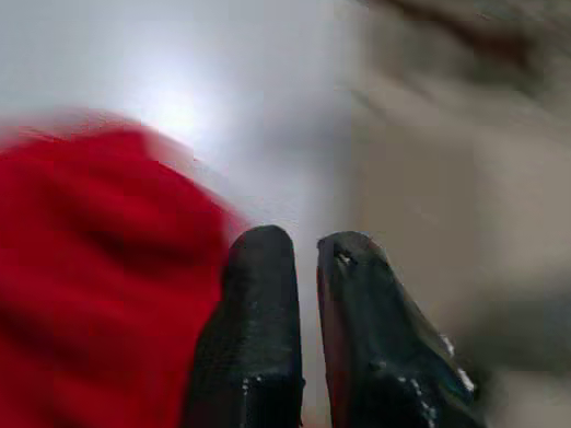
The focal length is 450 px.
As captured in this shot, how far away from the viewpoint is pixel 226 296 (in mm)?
71

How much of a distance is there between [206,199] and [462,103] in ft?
2.880

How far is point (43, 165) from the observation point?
168 mm

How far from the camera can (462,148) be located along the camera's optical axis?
0.913 m

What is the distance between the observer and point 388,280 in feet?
0.241

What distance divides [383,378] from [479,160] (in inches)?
37.59

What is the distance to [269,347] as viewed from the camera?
0.060m

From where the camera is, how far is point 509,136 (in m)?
0.952

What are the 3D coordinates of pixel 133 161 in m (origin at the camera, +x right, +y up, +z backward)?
(-0.061, 0.021, -0.173)

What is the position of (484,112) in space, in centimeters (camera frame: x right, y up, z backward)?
(41.9, 21.5, -95.1)

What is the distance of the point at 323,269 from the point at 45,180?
0.130 meters

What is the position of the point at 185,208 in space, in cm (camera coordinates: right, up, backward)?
(-3.9, 0.2, -16.8)

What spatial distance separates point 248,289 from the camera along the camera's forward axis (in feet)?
0.227

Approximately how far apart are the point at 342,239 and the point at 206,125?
0.586 ft

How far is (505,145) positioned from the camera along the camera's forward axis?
94.4 cm

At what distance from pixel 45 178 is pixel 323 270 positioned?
0.429 feet

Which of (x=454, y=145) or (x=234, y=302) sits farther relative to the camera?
(x=454, y=145)

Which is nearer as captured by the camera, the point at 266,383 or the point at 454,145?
the point at 266,383

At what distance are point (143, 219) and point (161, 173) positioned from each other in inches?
0.83

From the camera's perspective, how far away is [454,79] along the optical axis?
0.917 meters
